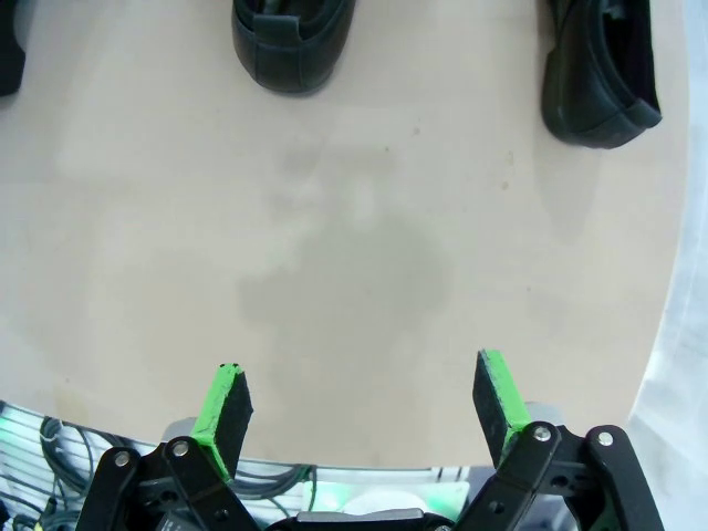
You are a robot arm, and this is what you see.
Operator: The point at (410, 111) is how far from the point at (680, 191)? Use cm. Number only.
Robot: 29.8
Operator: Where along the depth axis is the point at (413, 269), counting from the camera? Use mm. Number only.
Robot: 303
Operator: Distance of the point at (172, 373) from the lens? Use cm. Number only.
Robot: 30.9
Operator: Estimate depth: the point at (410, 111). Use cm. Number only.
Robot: 27.7
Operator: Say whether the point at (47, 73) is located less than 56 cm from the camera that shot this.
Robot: Yes.
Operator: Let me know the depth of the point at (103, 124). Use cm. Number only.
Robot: 26.0
